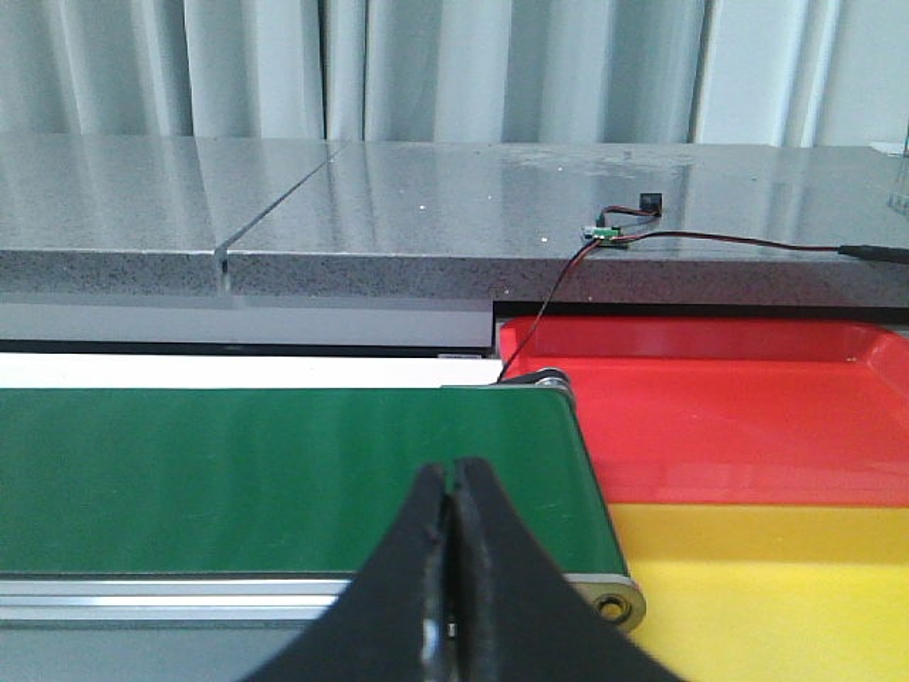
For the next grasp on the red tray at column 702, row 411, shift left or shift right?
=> Right
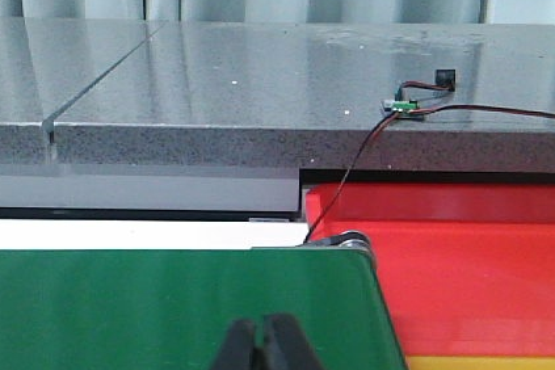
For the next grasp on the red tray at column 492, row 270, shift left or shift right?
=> Right
